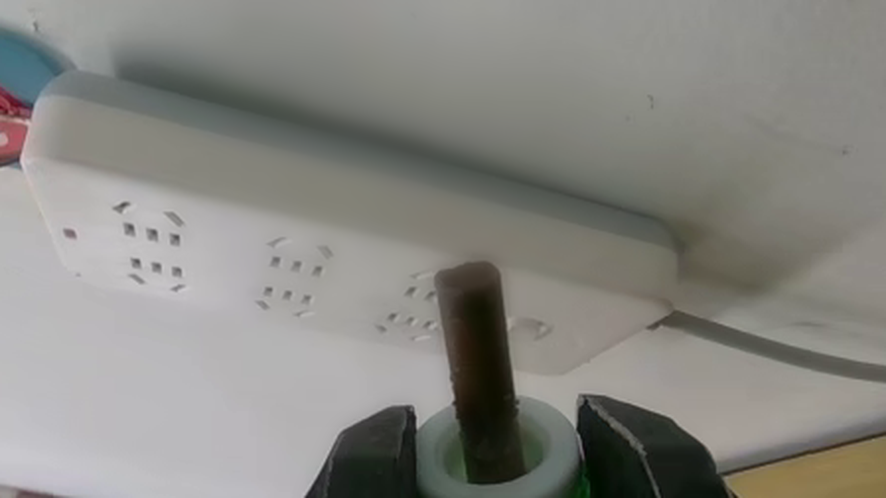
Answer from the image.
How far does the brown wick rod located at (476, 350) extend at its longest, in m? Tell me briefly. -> I make the brown wick rod located at (476, 350) about 0.026 metres.
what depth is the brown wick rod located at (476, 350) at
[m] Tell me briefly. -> Around 0.087 metres.
